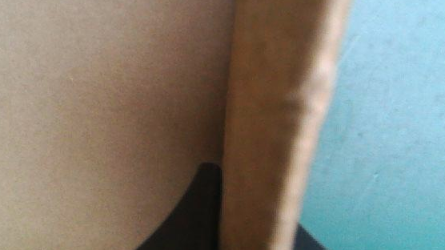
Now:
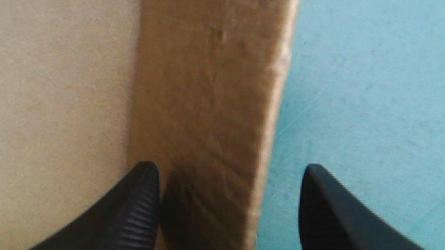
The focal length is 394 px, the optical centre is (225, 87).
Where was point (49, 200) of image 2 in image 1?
[26, 217]
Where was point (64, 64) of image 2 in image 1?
[9, 42]
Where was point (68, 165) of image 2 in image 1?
[41, 171]
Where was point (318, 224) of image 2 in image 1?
on the gripper
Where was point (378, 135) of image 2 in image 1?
[437, 82]
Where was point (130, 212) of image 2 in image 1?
on the gripper
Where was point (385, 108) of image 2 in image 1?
out of view
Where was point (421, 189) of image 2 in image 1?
out of view
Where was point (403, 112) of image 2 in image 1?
out of view
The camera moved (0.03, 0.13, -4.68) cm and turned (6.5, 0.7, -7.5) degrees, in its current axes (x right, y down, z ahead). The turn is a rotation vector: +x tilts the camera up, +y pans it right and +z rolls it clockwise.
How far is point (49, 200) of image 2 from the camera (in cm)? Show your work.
Same point in image 1: (26, 217)
Lens distortion: small
Without the rotation = (26, 217) rotated by (-6.5, -0.7, 7.5) degrees = (-8, 240)
Disparity in x = -8 − 49 = -57 px
Pixels from centre = -8 − 225 = -233 px
Depth = (focal length × move right − pixels from centre × move ahead) ÷ disparity = (394 × 0.03 − (-233) × (-4.68)) ÷ (-57) = (11.82 − 1090.44) ÷ (-57) = -1078.62 ÷ (-57) = 18.9 cm
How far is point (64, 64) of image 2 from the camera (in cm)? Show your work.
Same point in image 1: (9, 42)
Lens distortion: small
Without the rotation = (9, 42) rotated by (-6.5, -0.7, 7.5) degrees = (10, 59)
Disparity in x = 10 − 64 = -54 px
Pixels from centre = 10 − 225 = -215 px
Depth = (focal length × move right − pixels from centre × move ahead) ÷ disparity = (394 × 0.03 − (-215) × (-4.68)) ÷ (-54) = (11.82 − 1006.2) ÷ (-54) = -994.38 ÷ (-54) = 18.4 cm
